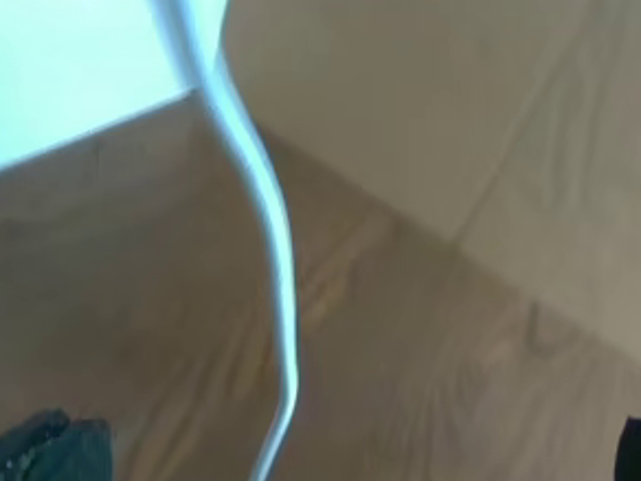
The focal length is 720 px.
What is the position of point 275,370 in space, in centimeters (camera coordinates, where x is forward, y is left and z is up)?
(66.9, 4.0, -11.8)

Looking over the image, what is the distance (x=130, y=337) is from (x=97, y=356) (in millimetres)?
36

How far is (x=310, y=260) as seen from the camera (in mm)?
808

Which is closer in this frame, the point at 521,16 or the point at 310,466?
the point at 310,466

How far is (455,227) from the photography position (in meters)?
0.909

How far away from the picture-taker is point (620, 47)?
0.718 meters

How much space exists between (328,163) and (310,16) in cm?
19.7

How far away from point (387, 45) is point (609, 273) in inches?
15.00

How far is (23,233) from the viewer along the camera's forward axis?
0.697 meters

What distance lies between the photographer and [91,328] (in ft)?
2.098

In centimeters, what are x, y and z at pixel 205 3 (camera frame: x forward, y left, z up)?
(89.4, 14.4, 30.0)

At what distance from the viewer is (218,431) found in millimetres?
601

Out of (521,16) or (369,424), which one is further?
(521,16)

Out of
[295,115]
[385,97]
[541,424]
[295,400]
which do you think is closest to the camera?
[295,400]

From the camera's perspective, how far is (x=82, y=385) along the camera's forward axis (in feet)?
1.944

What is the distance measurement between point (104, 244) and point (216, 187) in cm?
17.3

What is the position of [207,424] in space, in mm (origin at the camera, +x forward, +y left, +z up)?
(603, 91, -151)

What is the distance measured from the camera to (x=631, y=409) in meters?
0.791

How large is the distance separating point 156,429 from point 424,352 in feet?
0.965

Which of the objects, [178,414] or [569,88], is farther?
[569,88]

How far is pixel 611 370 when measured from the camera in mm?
837

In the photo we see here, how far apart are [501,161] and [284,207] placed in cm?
26.7

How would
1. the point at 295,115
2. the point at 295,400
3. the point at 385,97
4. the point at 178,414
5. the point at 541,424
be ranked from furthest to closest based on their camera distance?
the point at 295,115, the point at 385,97, the point at 541,424, the point at 295,400, the point at 178,414
